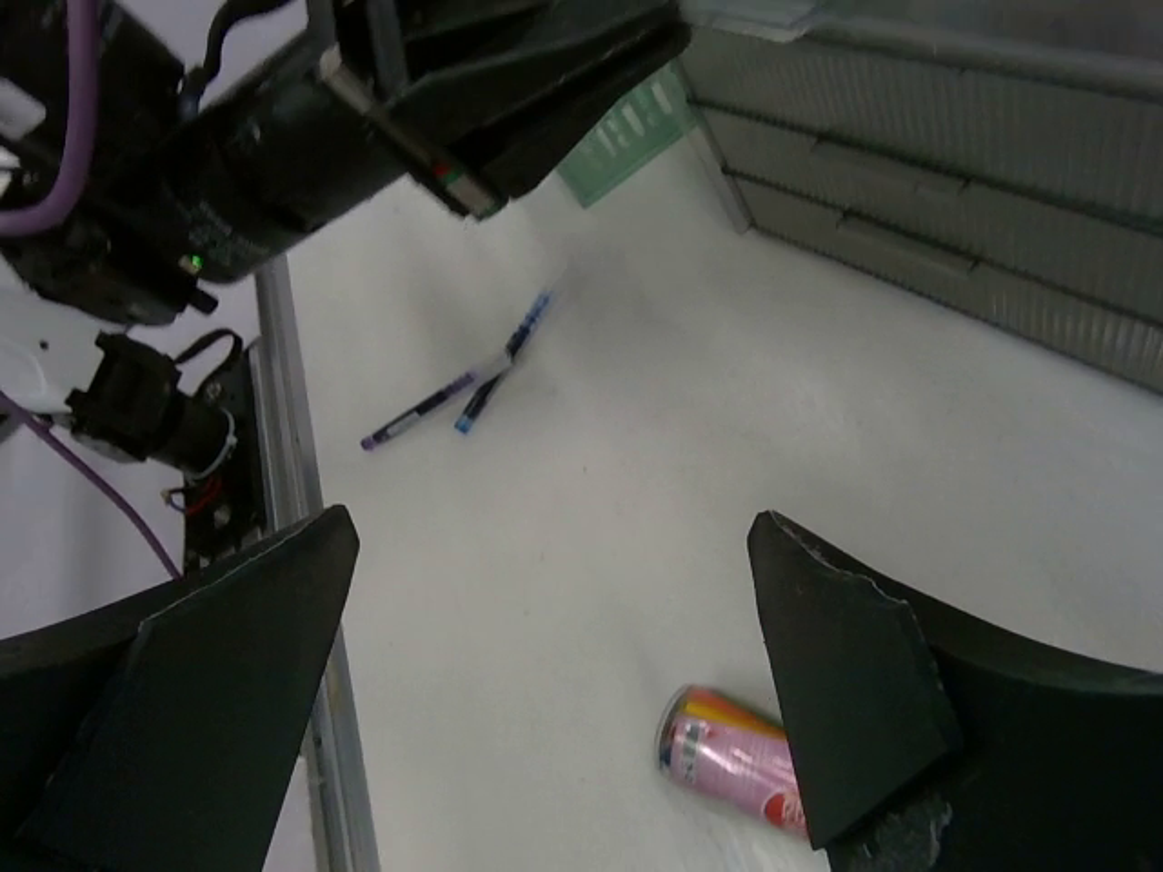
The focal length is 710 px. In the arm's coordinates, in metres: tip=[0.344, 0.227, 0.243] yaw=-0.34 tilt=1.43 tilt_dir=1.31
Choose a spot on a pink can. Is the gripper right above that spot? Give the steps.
Pink can: pixel (736, 754)
Spot straight below the gripper: (800, 702)
Gap right in the image ≈ -0.020 m
Gap up in the image ≈ -0.025 m
Image right, in the arm's axes = (cos(yaw), sin(yaw)) = (cos(-0.34), sin(-0.34)) = (0.943, -0.333)
Image up, in the arm's axes = (-sin(yaw), cos(yaw)) = (0.333, 0.943)
Move = gap right × image right + gap up × image up = -0.020 × (0.943, -0.333) + (-0.025) × (0.333, 0.943) = (-0.027, -0.017) m
New position = tip + move = (0.344, 0.227) + (-0.027, -0.017) = (0.317, 0.210) m
Length of the move = √((-0.027)² + (-0.017)²) = 0.032 m
Lined up (within 0.02 m)? 0.032 ≥ 0.02, so no
